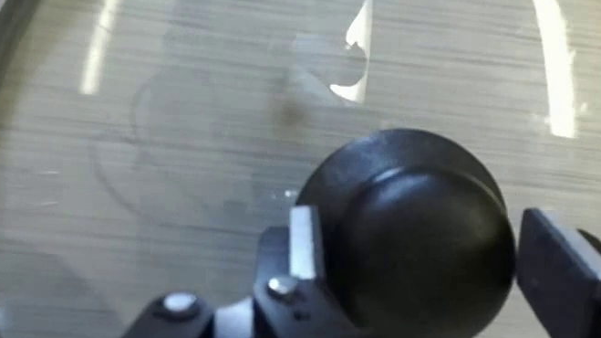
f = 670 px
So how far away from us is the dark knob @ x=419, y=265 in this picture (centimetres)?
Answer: 16.1 centimetres
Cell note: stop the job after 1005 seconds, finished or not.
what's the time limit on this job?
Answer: The job's time limit is 1005 seconds.
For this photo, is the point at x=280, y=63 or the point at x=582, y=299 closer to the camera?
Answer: The point at x=582, y=299
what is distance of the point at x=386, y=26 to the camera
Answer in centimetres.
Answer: 20.2 centimetres
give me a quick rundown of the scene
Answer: A rounded, glossy black object sits between dark gripper parts in the lower part of the view. Behind it is a greyish streaked surface with bright light reflections. The picture is a bit blurry.
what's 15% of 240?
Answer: 36
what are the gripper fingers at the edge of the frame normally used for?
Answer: Grasping and holding objects
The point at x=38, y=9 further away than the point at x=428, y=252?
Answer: Yes
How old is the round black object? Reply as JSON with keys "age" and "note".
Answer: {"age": null, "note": "can't tell the age from a photo"}
